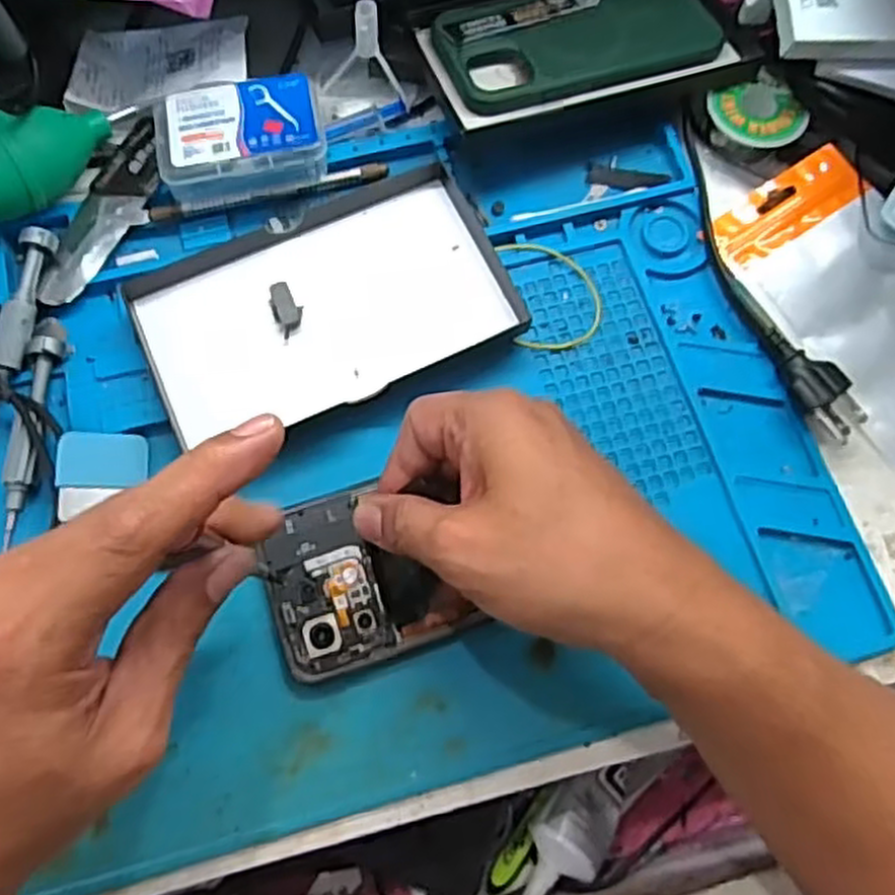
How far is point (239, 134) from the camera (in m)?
0.403
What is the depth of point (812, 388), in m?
0.373
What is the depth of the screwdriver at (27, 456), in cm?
38.0
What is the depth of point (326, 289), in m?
0.390
